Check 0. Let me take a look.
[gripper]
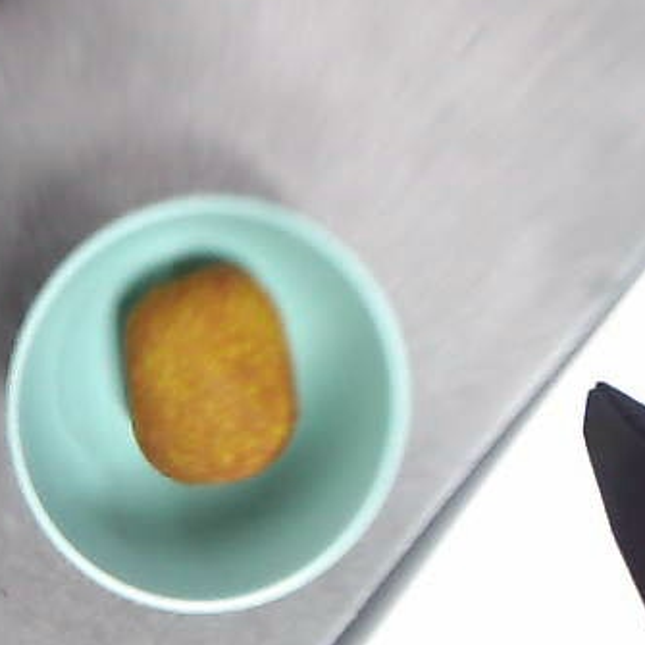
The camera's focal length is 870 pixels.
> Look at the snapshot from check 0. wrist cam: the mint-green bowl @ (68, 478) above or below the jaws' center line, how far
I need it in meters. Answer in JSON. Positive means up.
{"up_m": -0.112}
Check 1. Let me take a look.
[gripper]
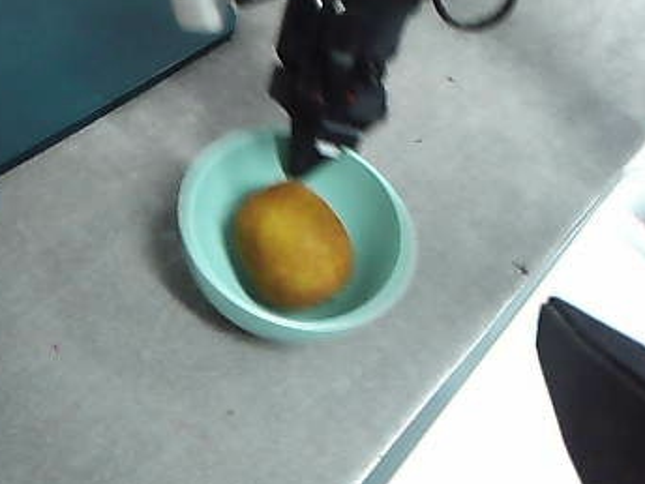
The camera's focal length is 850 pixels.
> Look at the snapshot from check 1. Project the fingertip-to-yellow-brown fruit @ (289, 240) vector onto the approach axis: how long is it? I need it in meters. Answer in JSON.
{"result_m": 0.285}
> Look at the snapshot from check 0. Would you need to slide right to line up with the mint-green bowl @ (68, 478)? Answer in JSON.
{"result": false}
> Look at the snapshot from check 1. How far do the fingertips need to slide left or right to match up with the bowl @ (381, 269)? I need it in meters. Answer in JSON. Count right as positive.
{"right_m": 0.080}
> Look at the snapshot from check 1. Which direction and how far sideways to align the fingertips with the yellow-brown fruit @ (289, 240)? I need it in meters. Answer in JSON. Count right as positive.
{"right_m": 0.032}
